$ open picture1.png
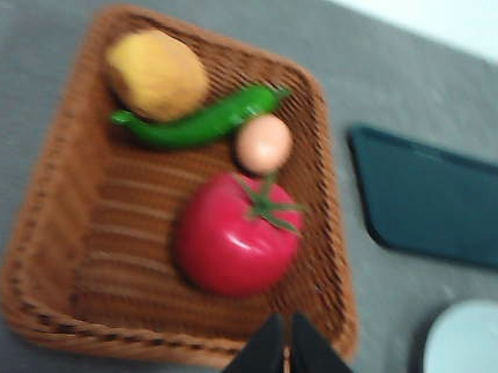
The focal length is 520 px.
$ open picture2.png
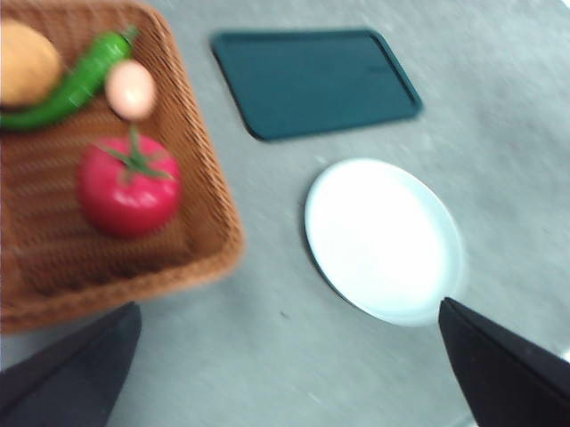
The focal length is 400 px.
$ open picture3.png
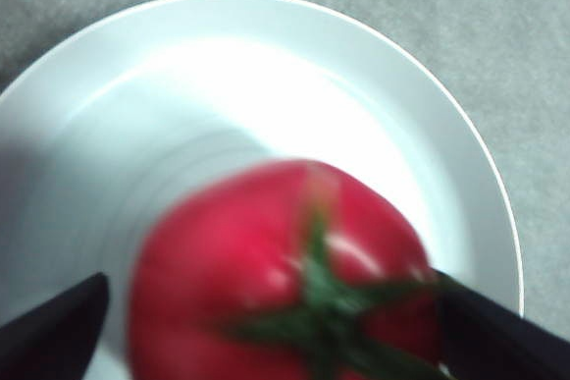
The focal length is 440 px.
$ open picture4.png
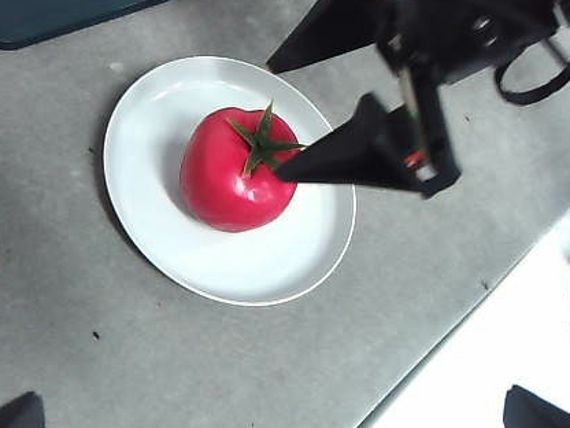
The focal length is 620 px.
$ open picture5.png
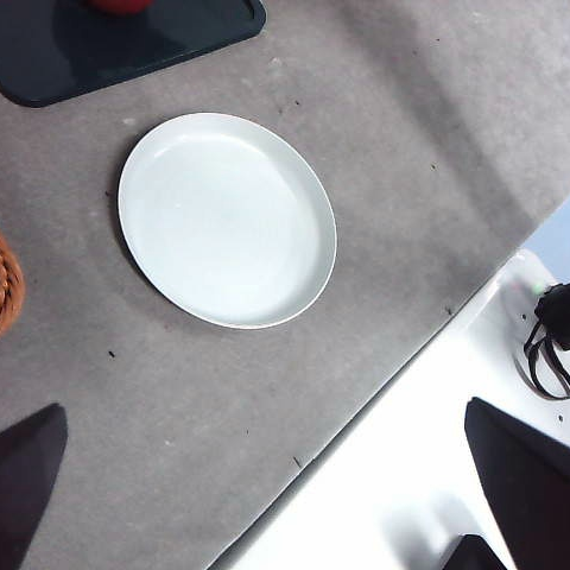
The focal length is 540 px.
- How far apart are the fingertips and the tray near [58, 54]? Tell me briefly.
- 15.9 inches away.
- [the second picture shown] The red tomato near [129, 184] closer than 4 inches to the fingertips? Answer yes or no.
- No.
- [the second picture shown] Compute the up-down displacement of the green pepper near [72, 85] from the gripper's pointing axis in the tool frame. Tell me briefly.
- Shift 2.0 inches up to line up.
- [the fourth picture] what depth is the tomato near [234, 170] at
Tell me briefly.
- Close to 15.0 inches.
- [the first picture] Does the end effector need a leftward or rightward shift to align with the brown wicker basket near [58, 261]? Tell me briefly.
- The brown wicker basket near [58, 261]? left.
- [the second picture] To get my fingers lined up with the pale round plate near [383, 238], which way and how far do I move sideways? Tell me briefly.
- I'd say 4.0 inches to the right.
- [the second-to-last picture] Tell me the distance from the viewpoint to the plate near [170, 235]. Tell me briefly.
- Roughly 16.2 inches from the viewpoint.
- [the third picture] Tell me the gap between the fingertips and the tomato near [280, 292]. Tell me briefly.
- I'd put it at 1.4 inches.
